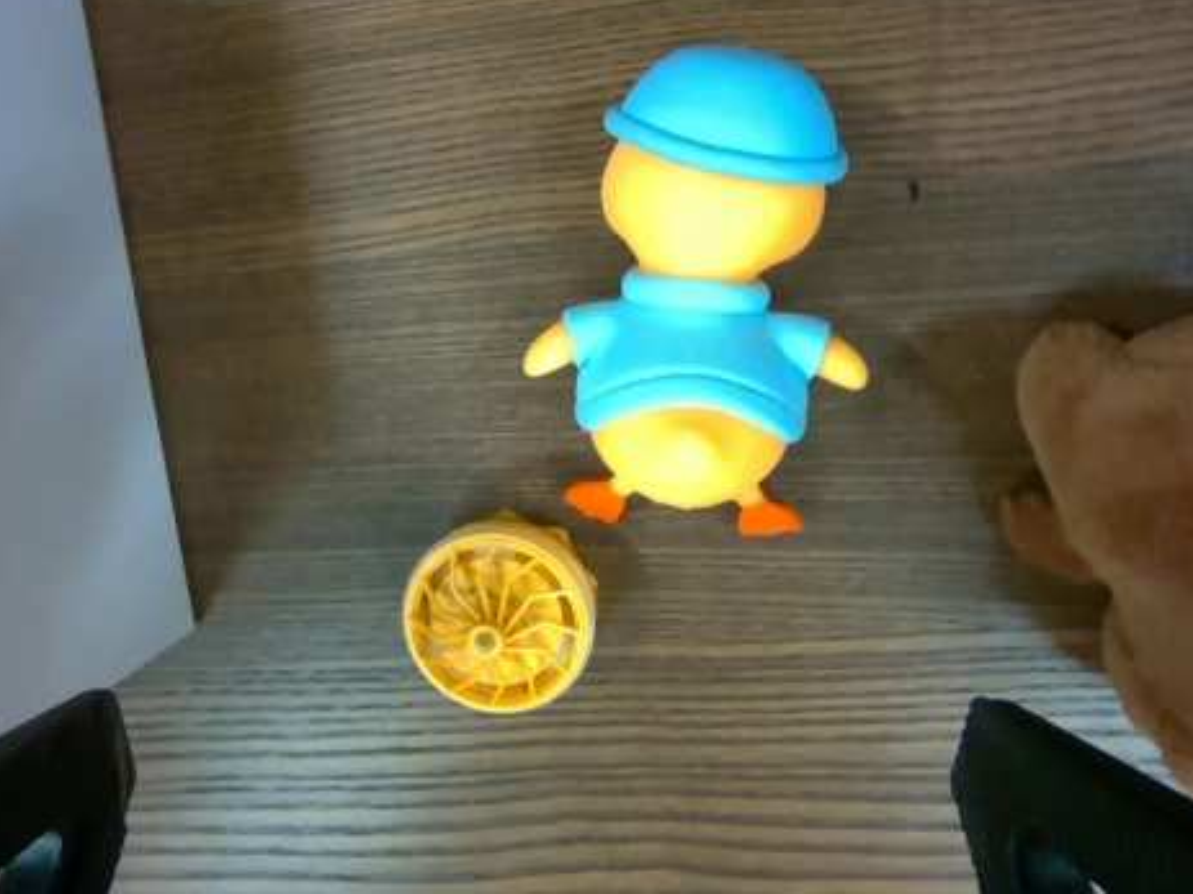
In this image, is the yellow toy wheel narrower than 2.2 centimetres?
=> no
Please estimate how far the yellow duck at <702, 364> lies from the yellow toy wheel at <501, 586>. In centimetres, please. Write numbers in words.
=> eight centimetres
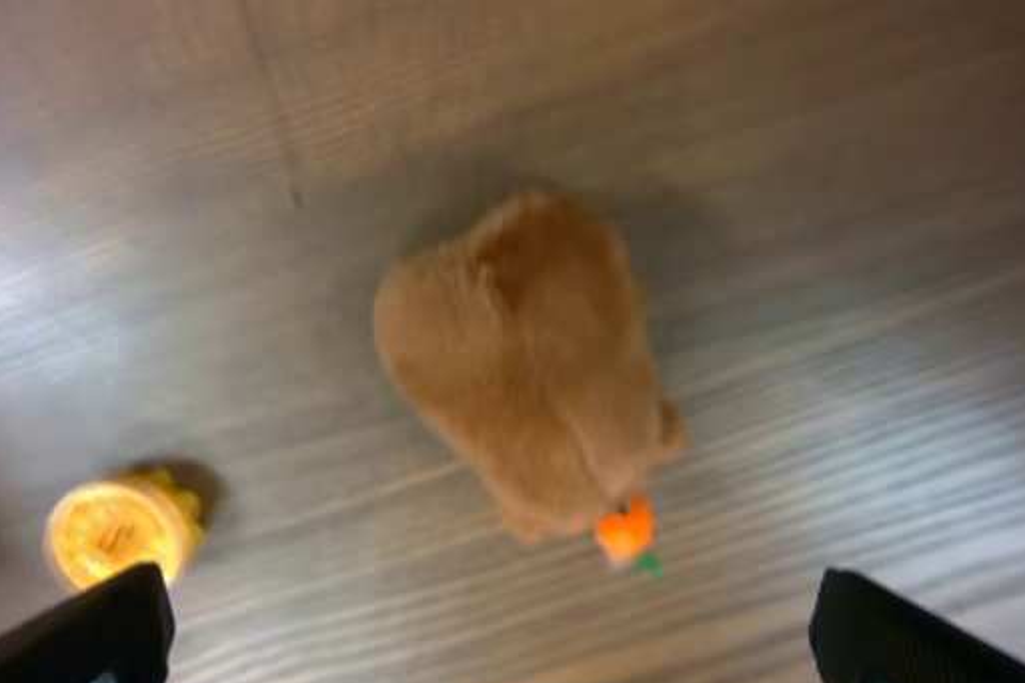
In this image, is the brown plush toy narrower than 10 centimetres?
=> yes
